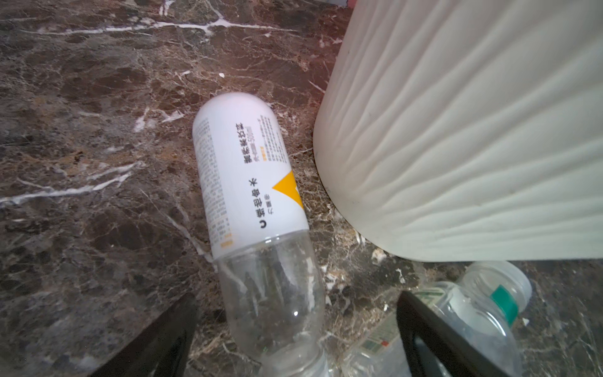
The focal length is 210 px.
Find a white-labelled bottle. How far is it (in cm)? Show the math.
Pixel: (264, 259)
Edges: (211, 249), (308, 227)
Size in the image = sqrt((308 - 211)^2 + (249 - 227)^2) = 99 px
Physical size ≈ 6.0 cm
Depth = focal length * physical size / size in the image = 210 * 6.0 / 99 = 12.7 cm
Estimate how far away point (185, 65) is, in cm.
23.4
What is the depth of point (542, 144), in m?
0.07
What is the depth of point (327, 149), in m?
0.18
